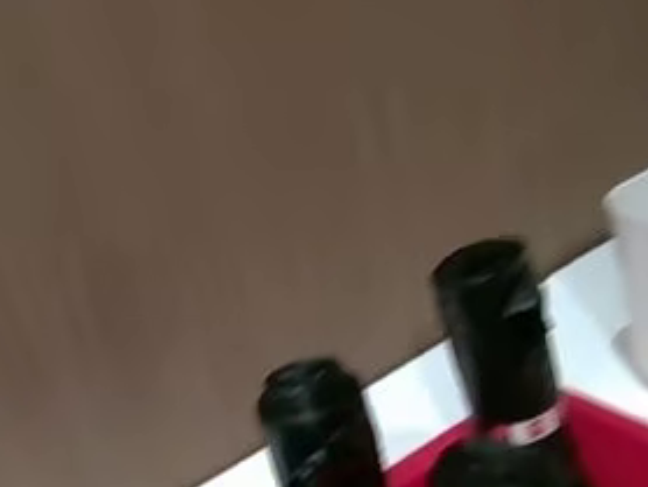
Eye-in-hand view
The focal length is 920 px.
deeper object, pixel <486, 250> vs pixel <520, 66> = Pixel <520, 66>
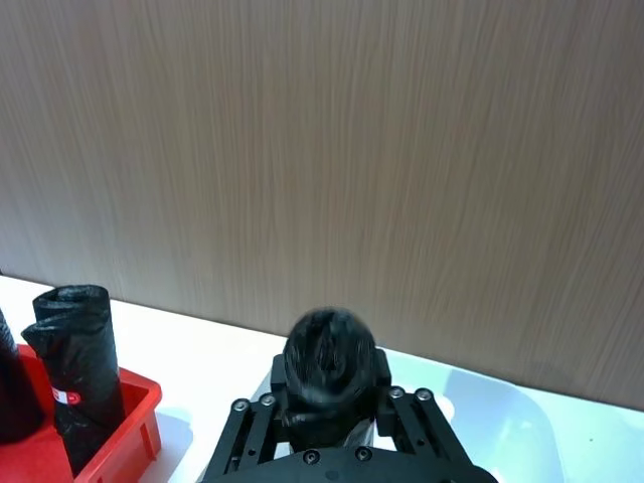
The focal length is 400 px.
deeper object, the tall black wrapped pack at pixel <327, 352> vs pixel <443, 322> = Pixel <443, 322>
